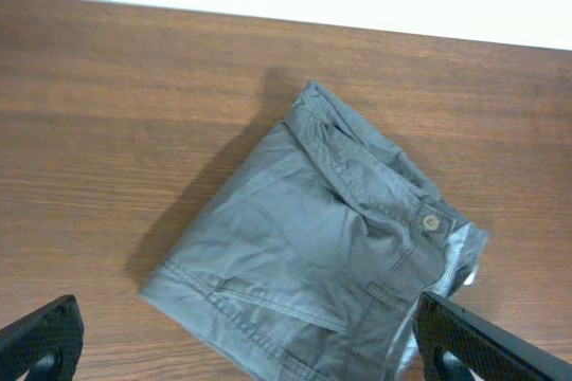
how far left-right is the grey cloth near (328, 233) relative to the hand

right by 8.1 cm

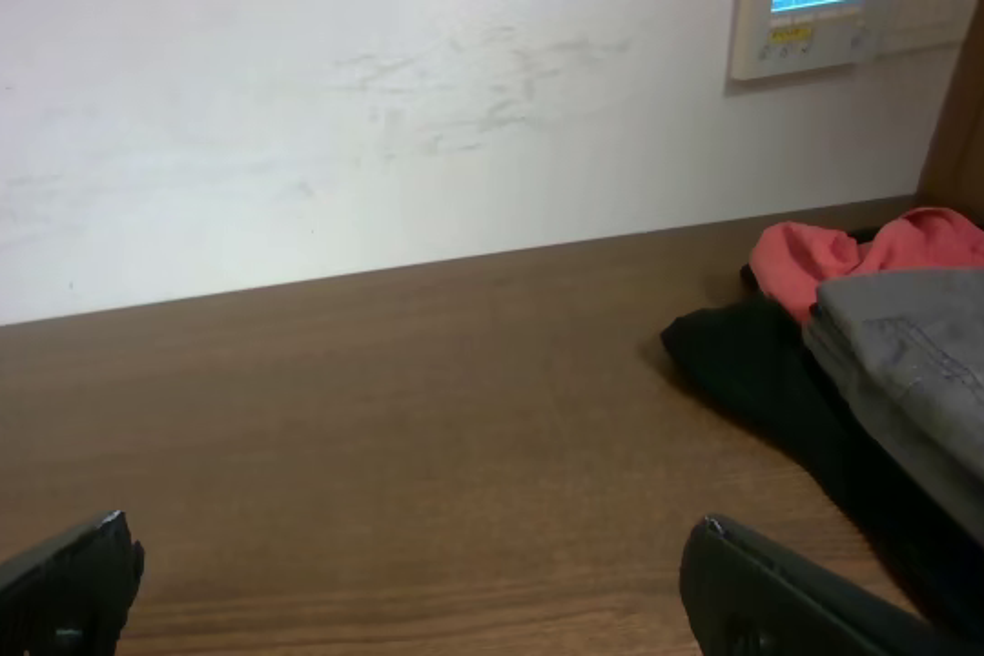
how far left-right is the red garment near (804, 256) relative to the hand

right by 28.4 cm

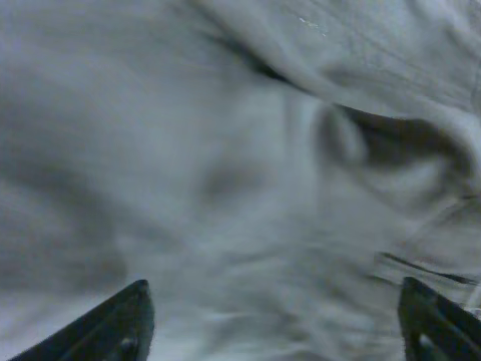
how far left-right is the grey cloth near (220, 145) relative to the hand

left by 1.9 cm

